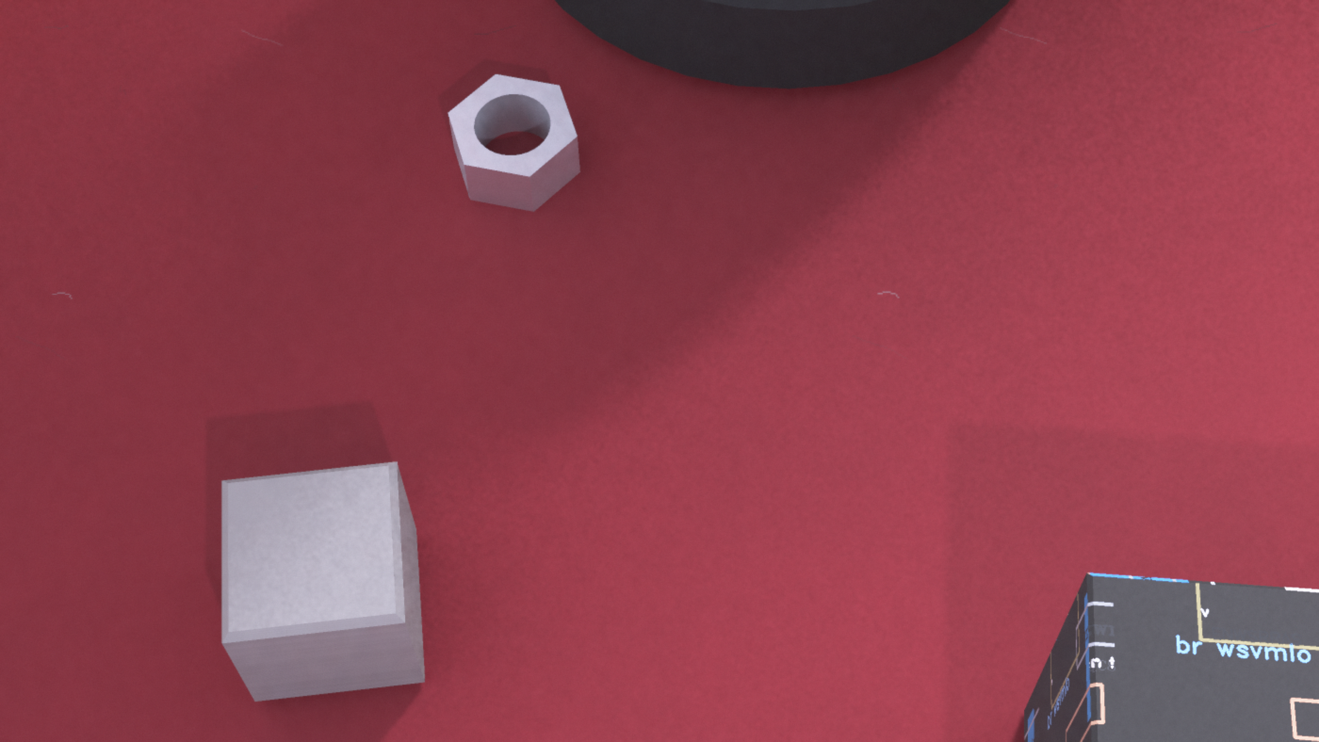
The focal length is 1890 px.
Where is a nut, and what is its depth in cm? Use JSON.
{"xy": [508, 115], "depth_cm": 42.8}
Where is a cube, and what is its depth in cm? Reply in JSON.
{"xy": [321, 582], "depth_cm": 34.2}
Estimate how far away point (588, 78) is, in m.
0.44
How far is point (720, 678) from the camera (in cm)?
36.6
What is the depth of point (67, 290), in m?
0.41
